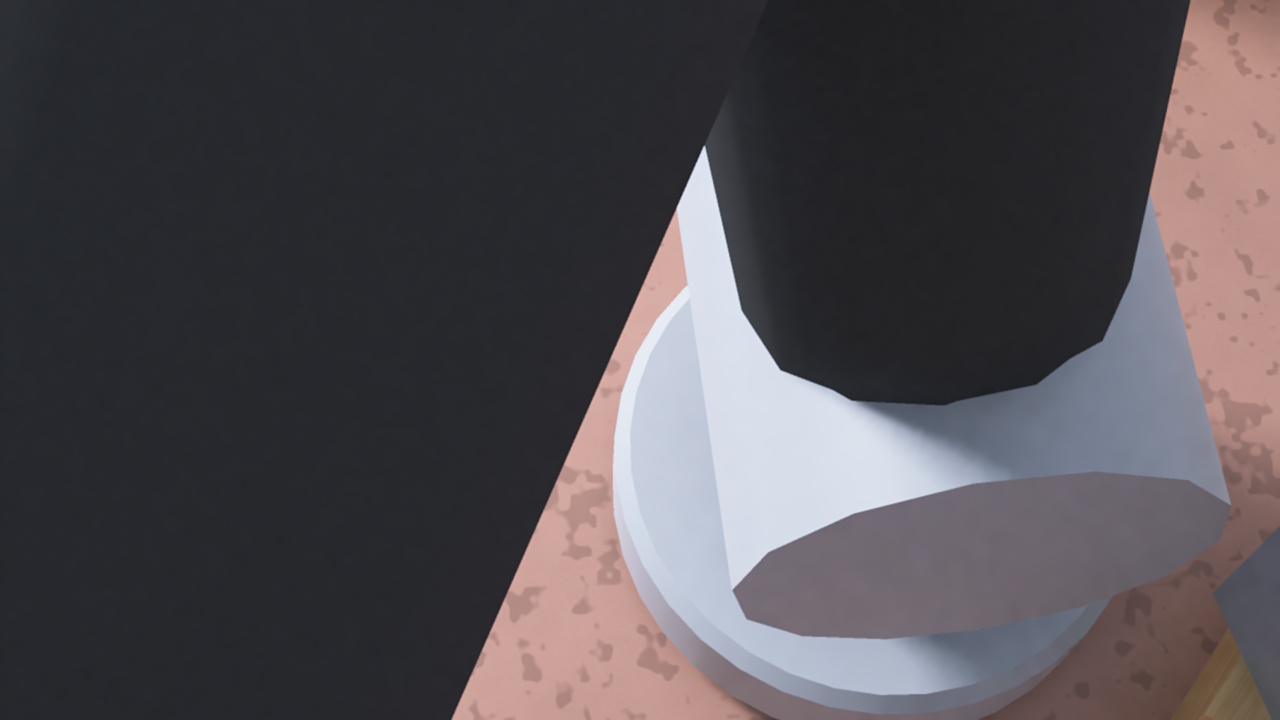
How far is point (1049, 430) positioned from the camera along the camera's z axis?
14.90 inches

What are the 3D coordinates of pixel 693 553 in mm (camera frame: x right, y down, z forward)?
(14, 51, 504)

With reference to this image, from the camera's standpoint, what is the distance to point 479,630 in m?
0.19

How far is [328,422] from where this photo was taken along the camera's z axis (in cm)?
15.5

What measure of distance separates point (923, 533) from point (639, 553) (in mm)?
125

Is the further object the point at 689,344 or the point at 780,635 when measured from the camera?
the point at 689,344

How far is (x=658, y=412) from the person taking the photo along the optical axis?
520 millimetres

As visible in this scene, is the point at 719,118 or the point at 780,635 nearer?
the point at 719,118

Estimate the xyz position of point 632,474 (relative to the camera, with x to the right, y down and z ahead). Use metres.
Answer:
(-0.002, 0.031, 0.512)

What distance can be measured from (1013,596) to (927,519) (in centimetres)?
7.0

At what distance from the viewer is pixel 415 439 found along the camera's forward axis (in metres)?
0.16

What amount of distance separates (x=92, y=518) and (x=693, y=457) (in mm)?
365

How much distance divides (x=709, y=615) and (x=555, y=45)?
1.194 feet

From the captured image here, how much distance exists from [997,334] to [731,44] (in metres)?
0.20

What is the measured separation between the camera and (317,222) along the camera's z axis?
145mm

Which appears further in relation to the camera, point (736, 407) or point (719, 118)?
point (736, 407)

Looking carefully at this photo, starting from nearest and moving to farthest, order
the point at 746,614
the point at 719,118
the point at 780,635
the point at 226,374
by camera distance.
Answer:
the point at 226,374 < the point at 719,118 < the point at 746,614 < the point at 780,635

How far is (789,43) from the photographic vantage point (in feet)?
0.89

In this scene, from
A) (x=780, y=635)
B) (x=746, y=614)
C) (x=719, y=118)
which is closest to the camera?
(x=719, y=118)

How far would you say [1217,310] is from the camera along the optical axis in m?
0.58

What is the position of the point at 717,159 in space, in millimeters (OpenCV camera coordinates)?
(14, -36, 344)

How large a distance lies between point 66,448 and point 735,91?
166 millimetres

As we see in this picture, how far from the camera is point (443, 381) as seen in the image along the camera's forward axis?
15.9 centimetres
